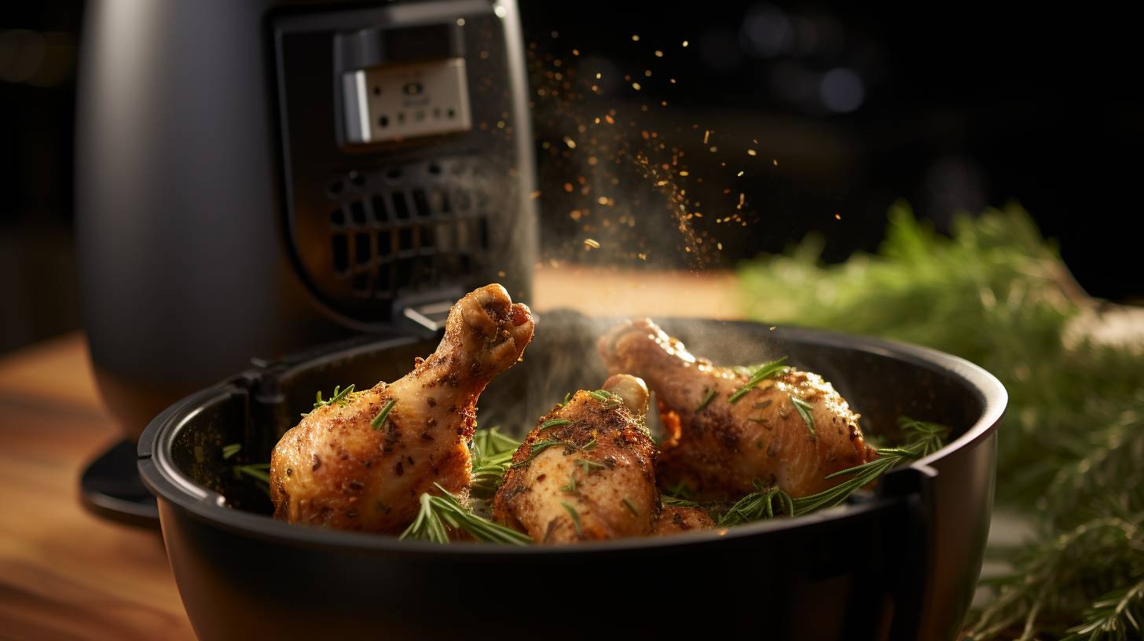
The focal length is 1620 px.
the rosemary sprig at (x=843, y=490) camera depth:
60 centimetres
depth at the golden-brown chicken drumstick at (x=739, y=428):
62 centimetres
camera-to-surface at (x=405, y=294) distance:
77 centimetres
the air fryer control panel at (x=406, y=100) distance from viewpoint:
74 centimetres
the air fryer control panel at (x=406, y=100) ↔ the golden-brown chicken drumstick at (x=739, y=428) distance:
24 centimetres
